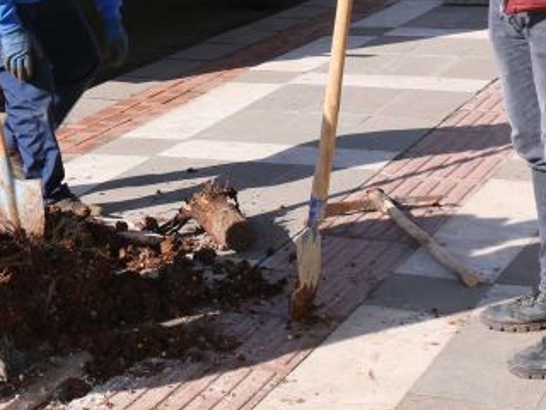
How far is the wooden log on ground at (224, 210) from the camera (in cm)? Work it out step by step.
Endpoints: (197, 188), (252, 247)
Physical size: about 30.7 cm
Size in pixels = sqrt((252 - 197)^2 + (247 - 188)^2) = 81 px
Focal length: about 1490 px
Depth = focal length * physical size / size in pixels = 1490 * 30.7 / 81 = 564.7 cm
